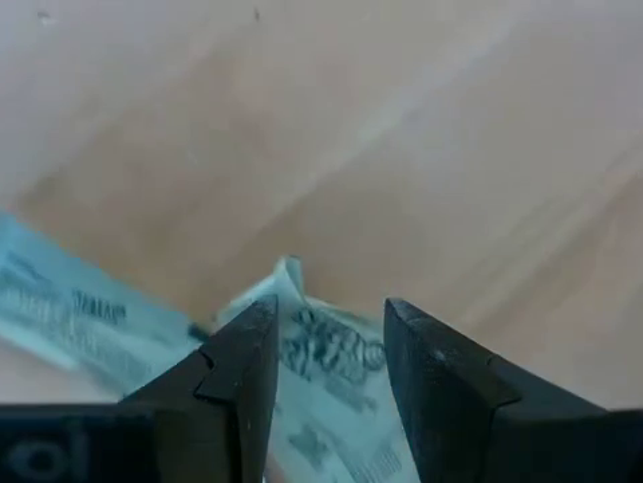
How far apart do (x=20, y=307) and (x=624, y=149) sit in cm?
17.6

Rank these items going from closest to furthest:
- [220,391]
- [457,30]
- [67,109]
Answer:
[220,391]
[67,109]
[457,30]

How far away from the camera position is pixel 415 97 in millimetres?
123

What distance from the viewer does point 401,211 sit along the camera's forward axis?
0.12 m

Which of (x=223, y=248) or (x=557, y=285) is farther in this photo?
(x=557, y=285)

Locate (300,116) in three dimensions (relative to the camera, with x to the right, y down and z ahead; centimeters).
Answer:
(-0.6, -3.3, 11.6)

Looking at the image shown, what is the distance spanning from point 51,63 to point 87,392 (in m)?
0.08

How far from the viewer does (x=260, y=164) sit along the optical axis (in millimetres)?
115

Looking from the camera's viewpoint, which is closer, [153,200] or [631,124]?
[153,200]

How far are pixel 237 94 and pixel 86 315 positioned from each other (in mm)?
67

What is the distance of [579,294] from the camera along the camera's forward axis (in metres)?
0.14

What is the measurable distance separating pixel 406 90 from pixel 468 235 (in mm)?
45

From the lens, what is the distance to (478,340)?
13.5 cm

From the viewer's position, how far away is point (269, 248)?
11.8 cm

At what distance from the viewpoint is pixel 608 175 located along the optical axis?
139 millimetres

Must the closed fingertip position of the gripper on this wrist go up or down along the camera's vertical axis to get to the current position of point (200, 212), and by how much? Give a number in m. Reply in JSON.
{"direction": "up", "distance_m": 0.028}

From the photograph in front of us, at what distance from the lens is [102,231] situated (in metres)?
0.11

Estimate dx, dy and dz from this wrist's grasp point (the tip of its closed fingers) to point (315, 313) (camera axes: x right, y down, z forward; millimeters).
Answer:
(-6, -1, 8)

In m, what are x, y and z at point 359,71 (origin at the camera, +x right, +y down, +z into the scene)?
(0.010, -0.046, 0.118)

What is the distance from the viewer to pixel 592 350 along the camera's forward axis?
5.72 inches

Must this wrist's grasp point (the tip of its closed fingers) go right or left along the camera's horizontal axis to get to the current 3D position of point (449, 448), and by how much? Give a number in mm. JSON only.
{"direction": "right", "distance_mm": 18}

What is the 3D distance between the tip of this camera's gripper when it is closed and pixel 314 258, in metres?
0.02

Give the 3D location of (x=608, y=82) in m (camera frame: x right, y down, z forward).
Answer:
(0.087, -0.048, 0.136)

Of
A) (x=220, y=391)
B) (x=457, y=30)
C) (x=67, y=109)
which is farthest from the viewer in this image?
(x=457, y=30)

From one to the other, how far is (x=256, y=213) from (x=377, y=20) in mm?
61

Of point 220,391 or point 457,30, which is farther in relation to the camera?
point 457,30
